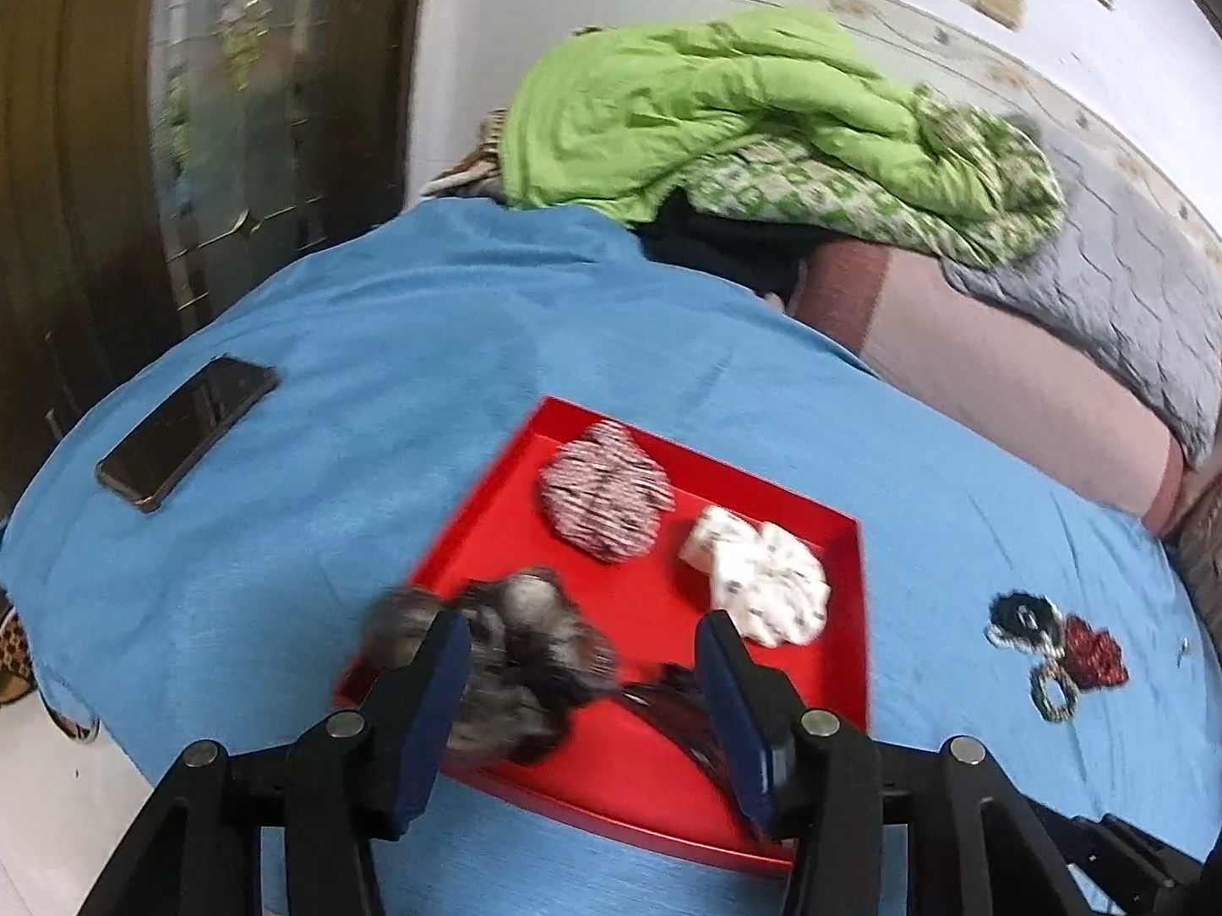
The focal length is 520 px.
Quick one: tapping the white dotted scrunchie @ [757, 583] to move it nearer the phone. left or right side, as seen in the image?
Right.
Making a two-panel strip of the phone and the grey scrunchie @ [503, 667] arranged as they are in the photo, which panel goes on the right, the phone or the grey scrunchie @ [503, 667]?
The grey scrunchie.
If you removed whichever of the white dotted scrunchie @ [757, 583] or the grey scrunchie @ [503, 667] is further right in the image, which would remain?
The grey scrunchie.
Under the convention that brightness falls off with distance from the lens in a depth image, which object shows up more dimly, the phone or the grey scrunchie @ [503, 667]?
The phone.
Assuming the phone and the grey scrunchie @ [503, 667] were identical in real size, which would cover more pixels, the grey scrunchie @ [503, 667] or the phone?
The grey scrunchie.
